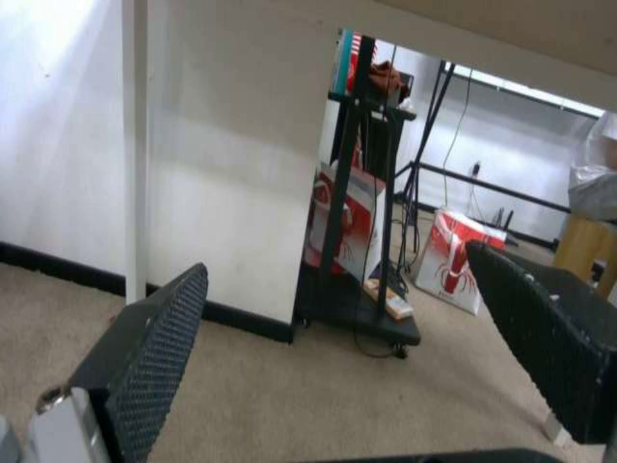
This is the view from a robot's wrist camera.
point <42, 123> camera range:
81 cm
point <382, 274> camera depth:
102 cm
point <514, 103> camera distance:
269 cm
camera range to point <87, 218>:
88 cm
